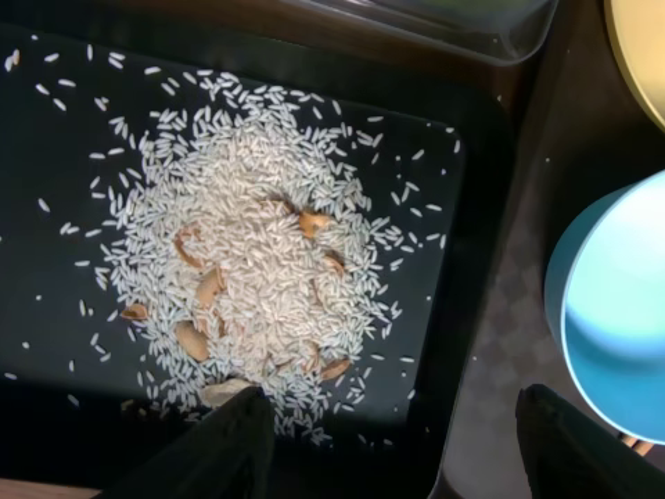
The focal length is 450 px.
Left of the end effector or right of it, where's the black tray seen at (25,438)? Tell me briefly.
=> Left, that's it.
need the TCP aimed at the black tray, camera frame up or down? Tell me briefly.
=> Should be down.
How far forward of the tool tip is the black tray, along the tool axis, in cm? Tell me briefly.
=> 7 centimeters forward.
